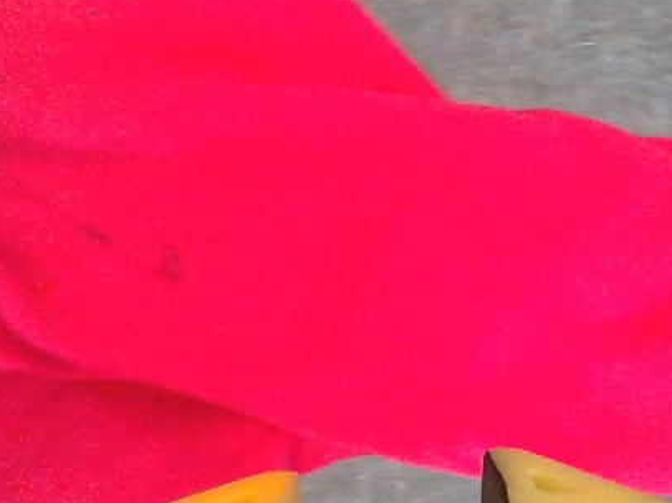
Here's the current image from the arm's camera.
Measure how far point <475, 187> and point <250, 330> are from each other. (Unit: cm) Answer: roughly 8.4cm
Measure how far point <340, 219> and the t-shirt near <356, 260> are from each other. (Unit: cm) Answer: roughly 1.4cm
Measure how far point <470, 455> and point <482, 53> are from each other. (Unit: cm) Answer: roughly 14.3cm
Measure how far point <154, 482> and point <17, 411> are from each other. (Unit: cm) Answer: roughly 4.5cm
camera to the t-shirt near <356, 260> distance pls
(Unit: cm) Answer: It's about 20.7cm away.
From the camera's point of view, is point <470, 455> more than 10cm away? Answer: yes
